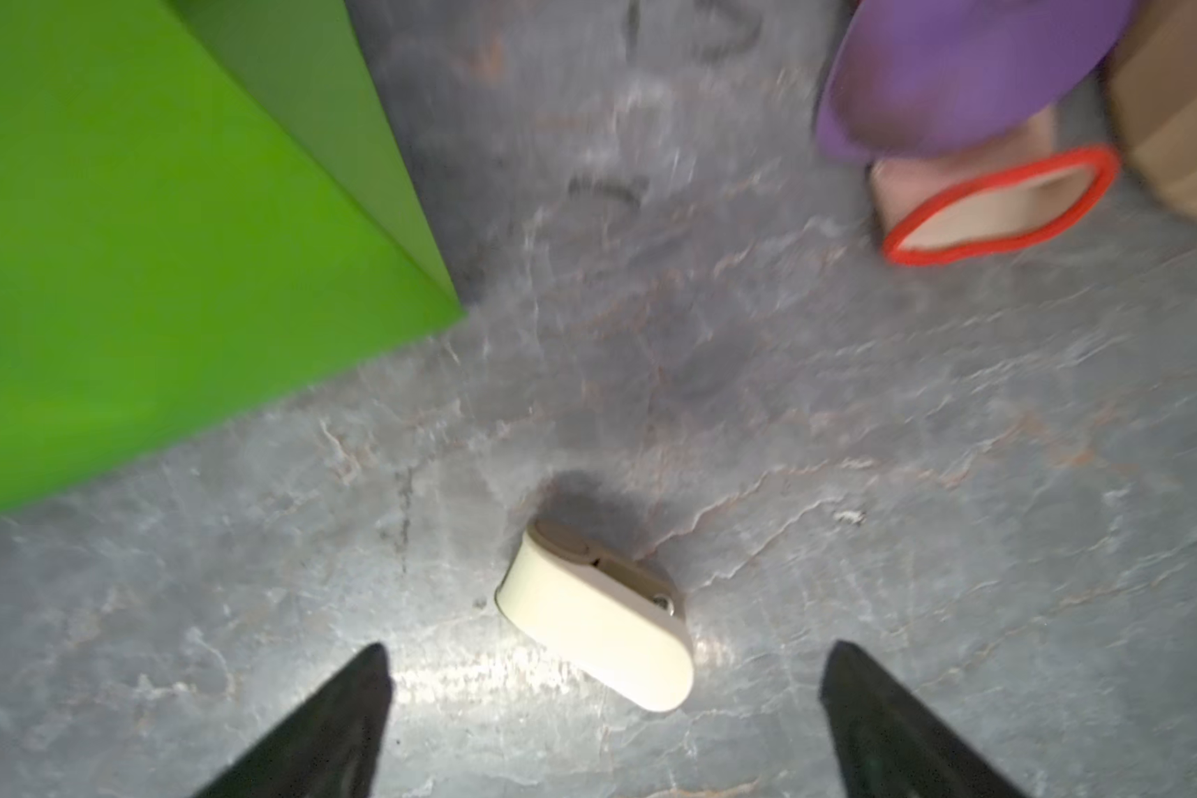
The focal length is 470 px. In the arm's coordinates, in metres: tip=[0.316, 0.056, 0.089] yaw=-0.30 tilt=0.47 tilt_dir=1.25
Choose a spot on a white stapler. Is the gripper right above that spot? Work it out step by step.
White stapler: pixel (577, 597)
Going straight down, the gripper lands at: (607, 579)
Error right in the picture ≈ -0.009 m
Error up in the picture ≈ -0.004 m
Picture right, in the arm's axes = (cos(yaw), sin(yaw)) = (cos(-0.30), sin(-0.30)) = (0.955, -0.296)
Picture up, in the arm's axes = (-sin(yaw), cos(yaw)) = (0.296, 0.955)
Move = error right × picture right + error up × picture up = -0.009 × (0.955, -0.296) + (-0.004) × (0.296, 0.955) = (-0.010, -0.001) m
New position = tip + move = (0.316, 0.056) + (-0.010, -0.001) = (0.306, 0.055) m
Distance to move = √((-0.010)² + (-0.001)²) = 0.010 m
Lined up (within 0.02 m)? 0.010 < 0.02, so yes
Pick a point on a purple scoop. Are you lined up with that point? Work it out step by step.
Purple scoop: pixel (945, 71)
Going straight down, the gripper lands at: (607, 579)
Error right in the picture ≈ 0.113 m
Error up in the picture ≈ 0.159 m
Picture right, in the arm's axes = (cos(yaw), sin(yaw)) = (cos(-0.30), sin(-0.30)) = (0.955, -0.296)
Picture up, in the arm's axes = (-sin(yaw), cos(yaw)) = (0.296, 0.955)
Move = error right × picture right + error up × picture up = 0.113 × (0.955, -0.296) + 0.159 × (0.296, 0.955) = (0.155, 0.118) m
New position = tip + move = (0.316, 0.056) + (0.155, 0.118) = (0.471, 0.174) m
Distance to move = √(0.155² + 0.118²) = 0.195 m
Lined up (within 0.02 m)? 0.195 ≥ 0.02, so no
